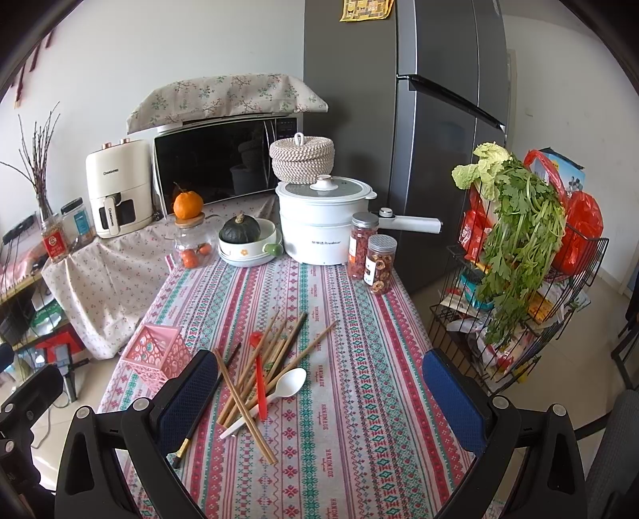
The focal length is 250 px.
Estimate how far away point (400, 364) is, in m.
0.368
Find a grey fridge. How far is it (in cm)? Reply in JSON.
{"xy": [413, 87], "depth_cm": 45.9}
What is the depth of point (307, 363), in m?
0.377
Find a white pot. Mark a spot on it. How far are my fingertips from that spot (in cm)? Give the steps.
Where the fingertips would meet: at (323, 348), depth ~ 12.9 cm
White pot: at (316, 213), depth ~ 50.1 cm
Ahead = object depth - fingertip depth = 50.1 - 12.9 = 37.2 cm
Right of the fingertips ~ -1.2 cm
Down from the fingertips ~ -17.7 cm
Straight-line distance = sqrt(ahead**2 + right**2 + down**2) = sqrt(37.2**2 + (-1.2)**2 + (-17.7)**2) = 41.2 cm
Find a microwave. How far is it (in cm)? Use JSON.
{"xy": [220, 159], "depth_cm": 60.8}
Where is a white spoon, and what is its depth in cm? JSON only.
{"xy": [294, 379], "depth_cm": 33.8}
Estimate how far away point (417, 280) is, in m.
0.918
